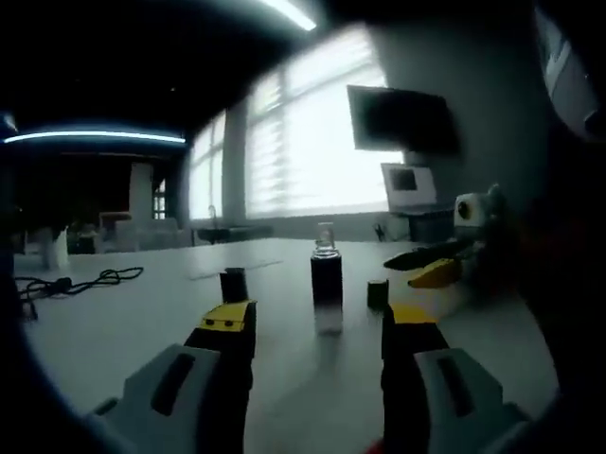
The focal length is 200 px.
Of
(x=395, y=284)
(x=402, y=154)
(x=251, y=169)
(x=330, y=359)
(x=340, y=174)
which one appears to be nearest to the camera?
(x=330, y=359)

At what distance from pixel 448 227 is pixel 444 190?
0.736 feet

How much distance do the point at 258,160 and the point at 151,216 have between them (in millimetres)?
3898

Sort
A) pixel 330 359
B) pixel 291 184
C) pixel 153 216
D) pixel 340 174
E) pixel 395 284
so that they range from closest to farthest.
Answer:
pixel 330 359 → pixel 395 284 → pixel 340 174 → pixel 291 184 → pixel 153 216

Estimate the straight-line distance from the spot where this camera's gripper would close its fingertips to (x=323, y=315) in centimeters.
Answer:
8.6

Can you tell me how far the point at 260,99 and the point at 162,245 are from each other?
2.089m

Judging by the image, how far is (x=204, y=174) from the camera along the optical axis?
3.188 metres

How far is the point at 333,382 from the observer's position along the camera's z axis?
11.7 centimetres

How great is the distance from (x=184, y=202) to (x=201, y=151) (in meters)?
1.303

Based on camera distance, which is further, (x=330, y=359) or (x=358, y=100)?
(x=358, y=100)

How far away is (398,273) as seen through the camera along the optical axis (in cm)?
38.8

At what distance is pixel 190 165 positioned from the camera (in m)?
3.739

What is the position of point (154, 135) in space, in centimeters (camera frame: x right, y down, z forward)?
(-298.6, -163.7, 276.2)

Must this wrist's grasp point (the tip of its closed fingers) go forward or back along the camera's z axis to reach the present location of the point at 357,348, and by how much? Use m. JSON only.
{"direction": "forward", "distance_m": 0.038}

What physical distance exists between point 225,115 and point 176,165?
106.26 inches

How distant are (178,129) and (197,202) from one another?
176.2cm

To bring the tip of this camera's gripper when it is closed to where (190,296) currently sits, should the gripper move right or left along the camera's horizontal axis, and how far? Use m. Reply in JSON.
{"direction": "left", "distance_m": 0.210}

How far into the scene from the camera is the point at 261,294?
0.327 meters

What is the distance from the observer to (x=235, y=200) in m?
2.488

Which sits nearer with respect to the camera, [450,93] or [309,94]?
[450,93]

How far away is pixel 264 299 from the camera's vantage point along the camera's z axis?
30.7 cm

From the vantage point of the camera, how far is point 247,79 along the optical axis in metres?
2.428

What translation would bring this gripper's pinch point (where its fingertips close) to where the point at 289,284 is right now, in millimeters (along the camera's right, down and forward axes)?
(-37, 78, 263)

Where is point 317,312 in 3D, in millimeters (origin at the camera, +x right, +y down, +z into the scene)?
(9, 96, 194)

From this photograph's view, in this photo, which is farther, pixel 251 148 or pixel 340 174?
pixel 251 148

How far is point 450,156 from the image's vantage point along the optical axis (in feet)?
3.107

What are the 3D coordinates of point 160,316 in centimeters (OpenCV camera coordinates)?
(-21.2, 13.7, 20.2)
